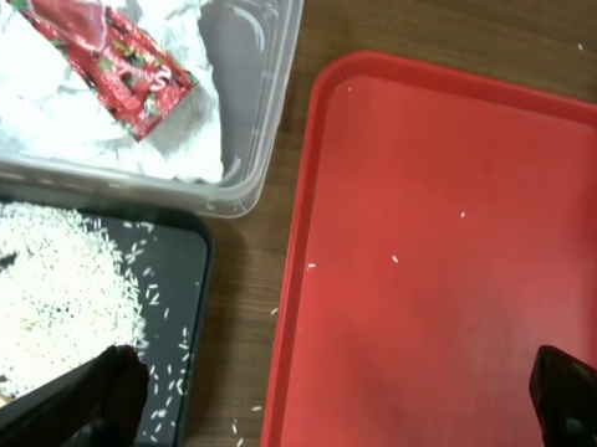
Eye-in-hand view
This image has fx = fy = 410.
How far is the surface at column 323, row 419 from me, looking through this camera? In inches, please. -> approximately 11.4 in
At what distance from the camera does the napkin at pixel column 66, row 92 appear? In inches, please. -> approximately 11.2 in
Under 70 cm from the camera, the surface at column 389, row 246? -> yes
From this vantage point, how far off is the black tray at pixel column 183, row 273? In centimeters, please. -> approximately 29.5 cm
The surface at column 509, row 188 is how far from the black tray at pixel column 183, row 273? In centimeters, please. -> approximately 26.9 cm
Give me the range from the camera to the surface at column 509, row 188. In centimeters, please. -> approximately 32.6 cm
